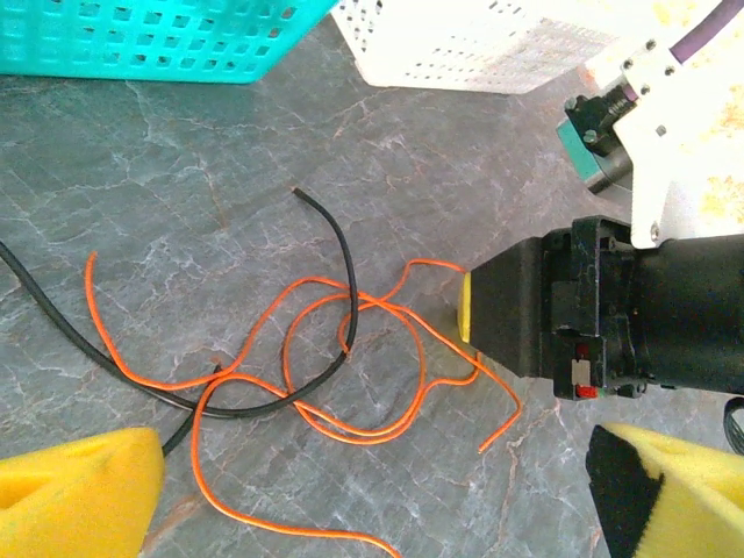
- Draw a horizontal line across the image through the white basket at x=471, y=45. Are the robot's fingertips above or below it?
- Below
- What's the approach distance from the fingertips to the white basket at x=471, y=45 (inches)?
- ~9.4in
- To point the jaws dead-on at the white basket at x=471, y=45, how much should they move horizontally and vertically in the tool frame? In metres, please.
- 0.058m right, then 0.080m up
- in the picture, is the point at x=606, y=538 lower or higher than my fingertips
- Lower
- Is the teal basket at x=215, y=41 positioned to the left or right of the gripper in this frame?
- Left
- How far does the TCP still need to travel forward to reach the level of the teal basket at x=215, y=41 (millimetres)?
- ~151mm
